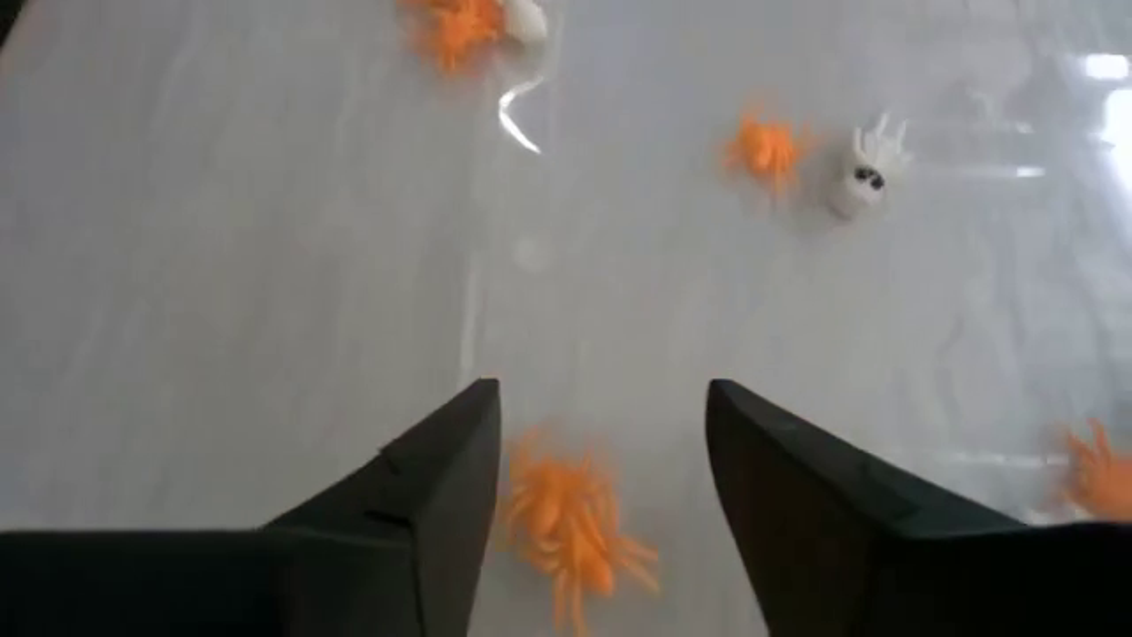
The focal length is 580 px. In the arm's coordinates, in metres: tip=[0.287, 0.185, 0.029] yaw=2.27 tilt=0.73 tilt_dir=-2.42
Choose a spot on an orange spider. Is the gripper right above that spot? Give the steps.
Orange spider: at (764, 149)
Spot straight below the gripper: (606, 443)
Offset right in the picture ≈ 0.050 m
Offset up in the picture ≈ 0.089 m
Picture right, in the arm's axes = (cos(yaw), sin(yaw)) = (cos(2.27), sin(2.27)) = (-0.644, 0.765)
Picture up, in the arm's axes = (-sin(yaw), cos(yaw)) = (-0.765, -0.644)
Move = offset right × picture right + offset up × picture up = 0.050 × (-0.644, 0.765) + 0.089 × (-0.765, -0.644) = (-0.100, -0.019) m
New position = tip + move = (0.287, 0.185) + (-0.100, -0.019) = (0.187, 0.166) m
Distance to move = √((-0.100)² + (-0.019)²) = 0.102 m
Lined up (within 0.02 m)? 0.102 ≥ 0.02, so no
